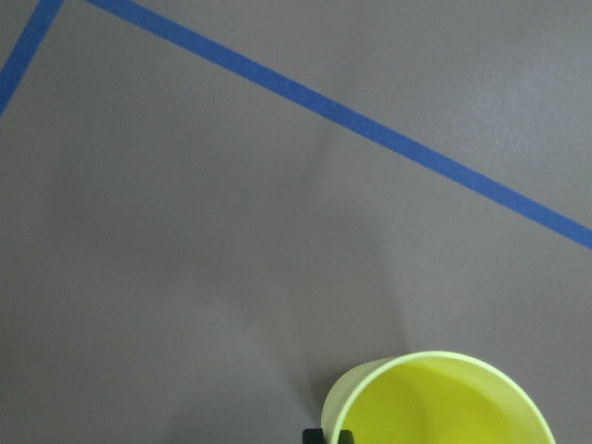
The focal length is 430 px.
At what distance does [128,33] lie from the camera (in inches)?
8.49

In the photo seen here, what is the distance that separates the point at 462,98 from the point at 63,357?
244mm

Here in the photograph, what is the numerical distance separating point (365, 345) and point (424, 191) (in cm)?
8.8

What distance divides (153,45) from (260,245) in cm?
11.4

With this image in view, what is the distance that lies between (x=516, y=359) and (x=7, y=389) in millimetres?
261

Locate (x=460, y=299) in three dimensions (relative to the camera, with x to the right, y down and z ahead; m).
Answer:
(0.090, 0.041, 0.236)

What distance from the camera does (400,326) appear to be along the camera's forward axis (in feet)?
0.759

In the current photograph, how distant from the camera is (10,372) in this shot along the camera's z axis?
20.1 centimetres

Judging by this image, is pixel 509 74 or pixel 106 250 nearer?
pixel 106 250

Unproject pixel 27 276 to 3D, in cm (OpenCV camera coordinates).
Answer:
(-12.7, 2.4, 20.3)

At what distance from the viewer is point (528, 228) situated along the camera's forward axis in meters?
0.242

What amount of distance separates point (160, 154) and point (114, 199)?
0.031 m

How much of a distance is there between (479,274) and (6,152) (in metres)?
0.250

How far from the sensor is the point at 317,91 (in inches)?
8.91

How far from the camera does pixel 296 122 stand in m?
0.225

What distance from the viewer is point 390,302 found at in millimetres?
230

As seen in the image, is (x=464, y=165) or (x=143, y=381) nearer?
(x=143, y=381)

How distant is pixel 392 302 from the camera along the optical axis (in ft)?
0.756

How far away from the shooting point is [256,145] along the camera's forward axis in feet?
0.725

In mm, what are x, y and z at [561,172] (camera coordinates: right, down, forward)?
(149, -29, 241)

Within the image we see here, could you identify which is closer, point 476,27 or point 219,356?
point 219,356
